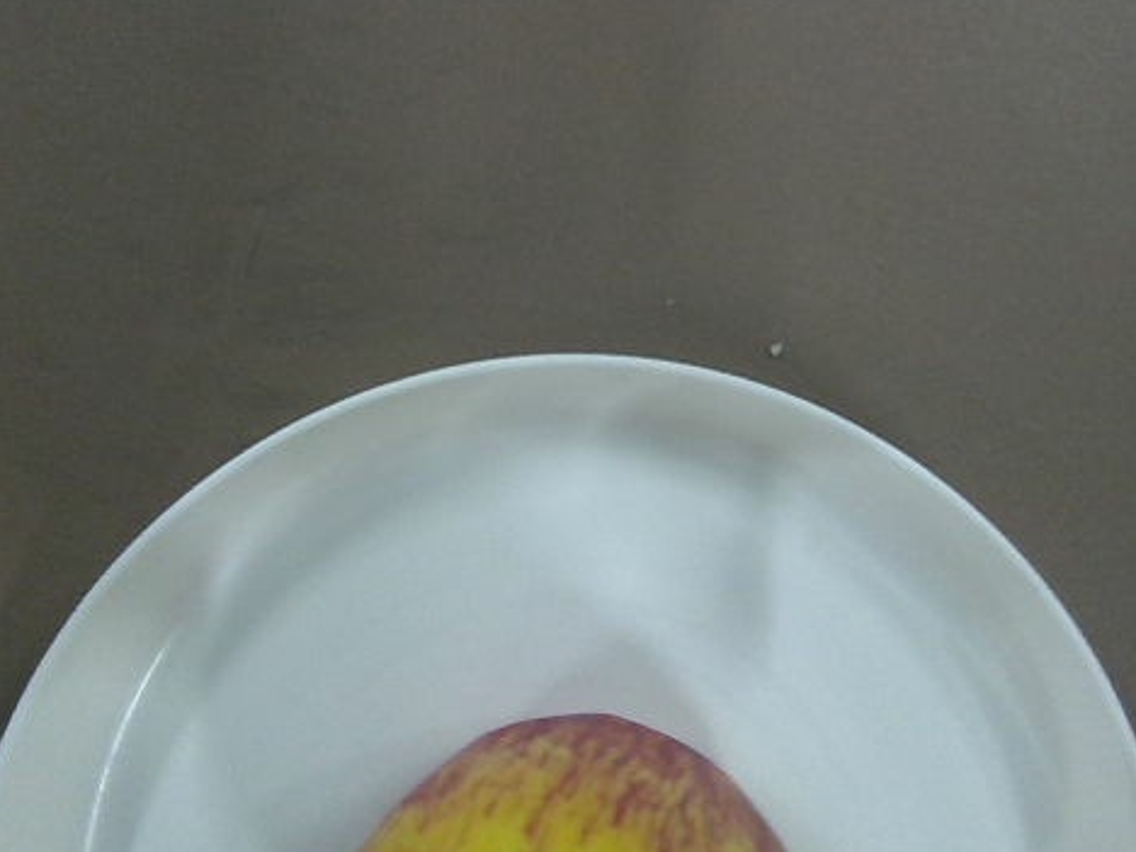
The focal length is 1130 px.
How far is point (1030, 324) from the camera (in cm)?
19.9
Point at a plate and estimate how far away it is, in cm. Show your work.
Position in the image: (508, 518)
Edge pixels: (71, 617), (1069, 617)
Size in the image = 1069 - 71 = 998 px
Physical size ≈ 15.3 cm
Depth = focal length × physical size / size in the image = 1130 × 15.3 / 998 = 17.3 cm
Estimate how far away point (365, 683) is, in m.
0.185
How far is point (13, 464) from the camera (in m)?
0.191
